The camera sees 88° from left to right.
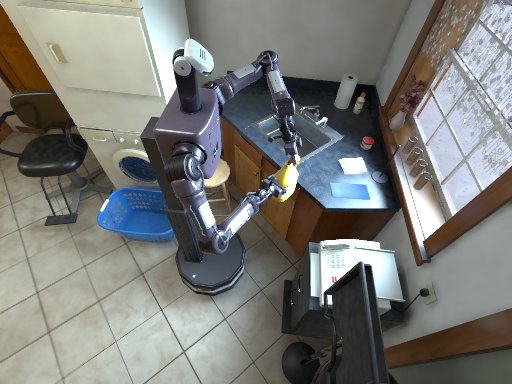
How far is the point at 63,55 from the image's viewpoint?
1.418m

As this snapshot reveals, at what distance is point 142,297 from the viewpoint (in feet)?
6.625

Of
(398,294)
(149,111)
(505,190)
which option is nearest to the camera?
(505,190)

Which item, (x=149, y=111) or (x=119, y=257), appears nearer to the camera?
(x=149, y=111)

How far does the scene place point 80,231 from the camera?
233.5 cm

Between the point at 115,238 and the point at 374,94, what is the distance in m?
2.475

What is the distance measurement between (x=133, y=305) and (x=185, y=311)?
1.296ft

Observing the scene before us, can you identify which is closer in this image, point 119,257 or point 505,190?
point 505,190

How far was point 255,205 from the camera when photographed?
3.963 feet

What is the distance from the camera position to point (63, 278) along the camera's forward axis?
6.834ft

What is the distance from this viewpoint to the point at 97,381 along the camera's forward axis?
66.86 inches

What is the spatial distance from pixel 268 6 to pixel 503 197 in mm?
1746

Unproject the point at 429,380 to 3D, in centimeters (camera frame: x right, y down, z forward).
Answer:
(73.2, 79.5, 111.6)

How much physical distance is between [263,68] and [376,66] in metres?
1.285

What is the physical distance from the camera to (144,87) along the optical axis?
1517 millimetres

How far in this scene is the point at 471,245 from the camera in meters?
0.972

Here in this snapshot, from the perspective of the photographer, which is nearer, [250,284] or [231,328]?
[231,328]

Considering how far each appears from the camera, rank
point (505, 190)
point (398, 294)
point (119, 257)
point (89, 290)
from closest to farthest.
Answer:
point (505, 190) < point (398, 294) < point (89, 290) < point (119, 257)

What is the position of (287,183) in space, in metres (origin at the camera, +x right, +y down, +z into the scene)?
(0.162, -0.044, 1.361)

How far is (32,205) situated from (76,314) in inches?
48.31

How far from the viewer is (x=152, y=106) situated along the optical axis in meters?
1.637

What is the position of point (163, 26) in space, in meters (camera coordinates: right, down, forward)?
(-0.505, -0.903, 1.444)

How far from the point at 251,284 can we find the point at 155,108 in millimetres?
1465
